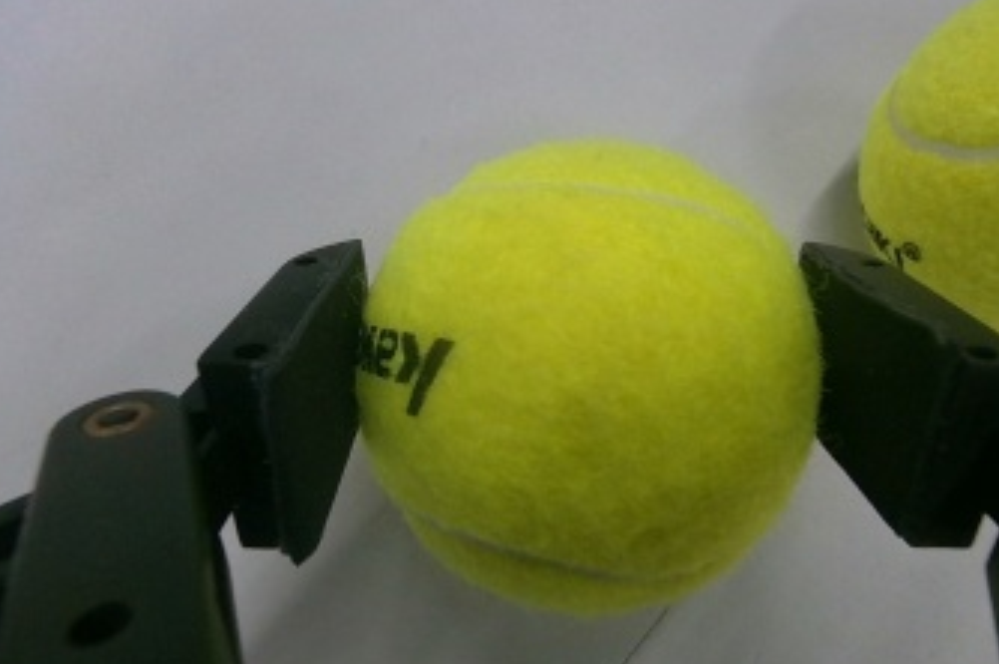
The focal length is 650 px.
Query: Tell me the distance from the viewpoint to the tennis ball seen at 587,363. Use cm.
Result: Somewhere near 7.8 centimetres.
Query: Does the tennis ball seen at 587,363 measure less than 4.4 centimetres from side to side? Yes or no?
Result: No
